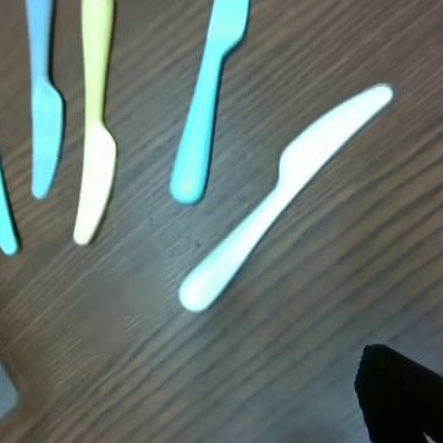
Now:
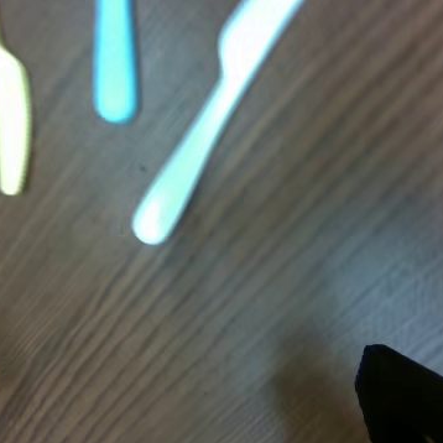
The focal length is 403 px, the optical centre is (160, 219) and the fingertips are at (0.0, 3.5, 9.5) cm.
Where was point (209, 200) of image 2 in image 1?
[249, 282]
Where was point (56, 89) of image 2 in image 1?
[137, 167]
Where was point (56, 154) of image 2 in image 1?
[125, 218]
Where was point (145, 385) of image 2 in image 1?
out of view
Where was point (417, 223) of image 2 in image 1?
[432, 339]
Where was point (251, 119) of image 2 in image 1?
[297, 220]
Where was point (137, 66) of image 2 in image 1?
[209, 161]
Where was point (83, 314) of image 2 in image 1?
[115, 364]
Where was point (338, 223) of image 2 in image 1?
[360, 324]
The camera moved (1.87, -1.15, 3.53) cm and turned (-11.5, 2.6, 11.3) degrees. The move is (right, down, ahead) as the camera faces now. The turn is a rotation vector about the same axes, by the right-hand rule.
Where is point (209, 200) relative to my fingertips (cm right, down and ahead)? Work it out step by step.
Same point in image 1: (249, 282)
Lens distortion: small
Without the rotation = (249, 282) rotated by (11.5, -2.6, -11.3) degrees = (232, 184)
Disparity in x = 232 − 209 = 23 px
Pixels from centre = 232 − 160 = 72 px
Depth = (focal length × move right − pixels from centre × move ahead) ÷ disparity = (403 × 1.87 − 72 × 3.53) ÷ 23 = (753.61 − 254.16) ÷ 23 = 499.45 ÷ 23 = 21.7 cm
Right of the camera = (x − centre x) × depth ÷ focal length = (209 − 160) × 21.7 ÷ 403 = 2.6 cm
Down from the camera = (y − centre y) × depth ÷ focal length = (200 − 219) × 21.7 ÷ 403 = -1.0 cm
From the fingertips = (right, down, depth) − fingertips = (2.6, -1.0, 21.7) − (0.0, 3.5, 9.5) = (2.6, -4.5, 12.2) cm
Between the fingers? no
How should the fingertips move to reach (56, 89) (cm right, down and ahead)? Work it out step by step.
Same point in image 1: (137, 167)
Lens distortion: small
Without the rotation = (137, 167) rotated by (11.5, -2.6, -11.3) degrees = (99, 89)
Disparity in x = 99 − 56 = 43 px
Pixels from centre = 99 − 160 = -61 px
Depth = (focal length × move right − pixels from centre × move ahead) ÷ disparity = (403 × 1.87 − (-61) × 3.53) ÷ 43 = (753.61 − (-215.33)) ÷ 43 = 968.94 ÷ 43 = 22.5 cm
Right of the camera = (x − centre x) × depth ÷ focal length = (56 − 160) × 22.5 ÷ 403 = -5.8 cm
Down from the camera = (y − centre y) × depth ÷ focal length = (89 − 219) × 22.5 ÷ 403 = -7.3 cm
From the fingertips = (right, down, depth) − fingertips = (-5.8, -7.3, 22.5) − (0.0, 3.5, 9.5) = (-5.8, -10.8, 13.0) cm
Between the fingers? no
